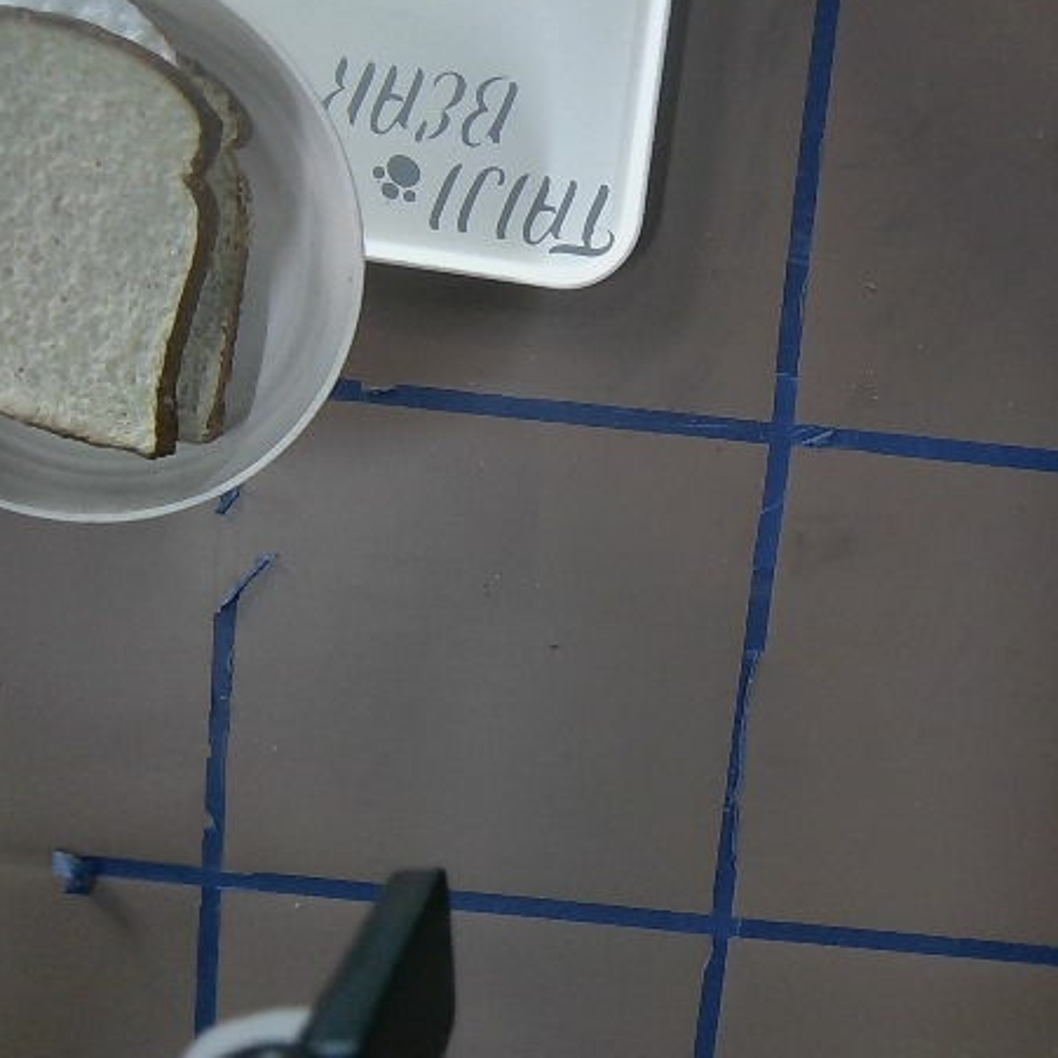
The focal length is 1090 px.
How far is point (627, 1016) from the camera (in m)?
0.528
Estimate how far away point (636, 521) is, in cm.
49.5
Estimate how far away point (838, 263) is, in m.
0.479
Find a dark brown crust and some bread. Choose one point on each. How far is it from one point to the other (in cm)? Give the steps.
Dark brown crust: at (165, 423), depth ~ 34.7 cm
Bread: at (83, 141), depth ~ 32.9 cm
Offset across the image ~ 8.6 cm
Depth offset = 34.7 - 32.9 = 1.8 cm
Straight-line distance = sqrt(offset across the image**2 + depth offset**2) = sqrt(8.6**2 + 1.8**2) = 8.8 cm
